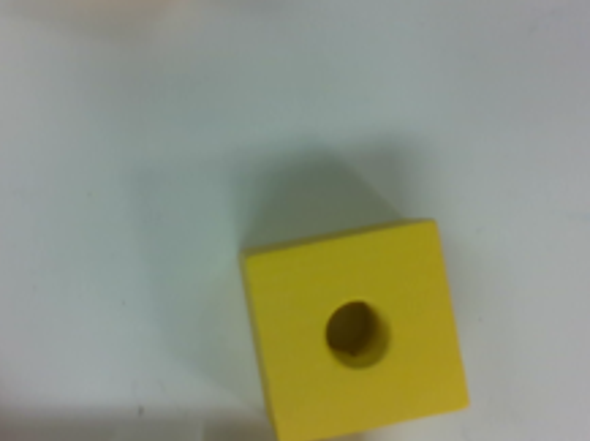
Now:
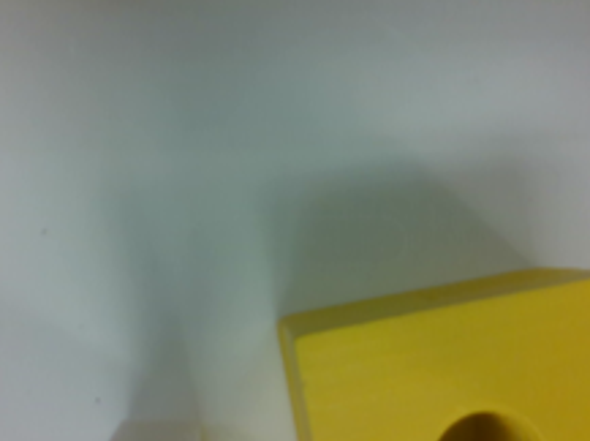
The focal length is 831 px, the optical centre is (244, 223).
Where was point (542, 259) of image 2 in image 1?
[409, 213]
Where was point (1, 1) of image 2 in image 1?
[60, 42]
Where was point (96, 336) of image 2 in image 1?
[122, 260]
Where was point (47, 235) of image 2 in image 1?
[90, 195]
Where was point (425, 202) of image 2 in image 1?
[334, 176]
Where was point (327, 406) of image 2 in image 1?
[264, 297]
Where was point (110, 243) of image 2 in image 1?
[130, 200]
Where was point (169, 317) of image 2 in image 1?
[169, 248]
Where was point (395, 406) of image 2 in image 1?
[304, 297]
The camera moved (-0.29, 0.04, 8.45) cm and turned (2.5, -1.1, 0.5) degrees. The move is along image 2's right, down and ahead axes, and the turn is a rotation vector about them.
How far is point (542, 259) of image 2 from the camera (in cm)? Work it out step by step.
Same point in image 1: (409, 213)
Lens distortion: small
With the camera's turn undone = (409, 213) rotated by (-2.5, 1.1, -0.5) degrees = (426, 248)
Disparity in x = 426 - 542 = -116 px
Pixels from centre = 426 - 244 = 182 px
Depth = (focal length · move right - pixels from centre · move ahead) / disparity = (831 · (-0.29) - 182 · 8.45) / (-116) = (-240.99 - 1537.9) / (-116) = -1778.89 / (-116) = 15.3 cm
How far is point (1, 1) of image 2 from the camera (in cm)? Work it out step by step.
Same point in image 1: (60, 42)
Lens distortion: small
With the camera's turn undone = (60, 42) rotated by (-2.5, 1.1, -0.5) degrees = (77, 82)
Disparity in y = 82 - 1 = 81 px
Pixels from centre = 82 - 223 = -141 px
Depth = (focal length · move down - pixels from centre · move ahead) / disparity = (831 · 0.04 - (-141) · 8.45) / 81 = (33.24 - (-1191.45)) / 81 = 1224.69 / 81 = 15.1 cm
